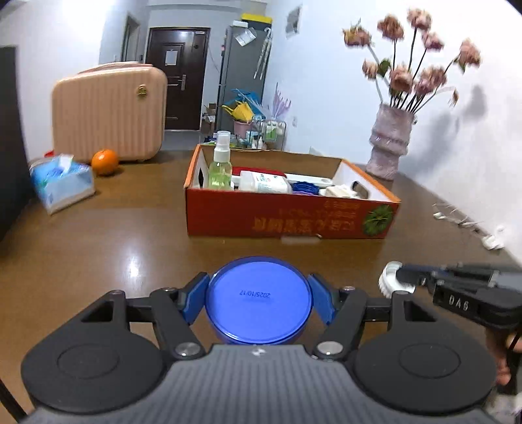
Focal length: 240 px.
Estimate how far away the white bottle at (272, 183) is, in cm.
40.5
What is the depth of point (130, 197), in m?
0.390
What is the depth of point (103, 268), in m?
0.237
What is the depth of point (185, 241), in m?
0.308
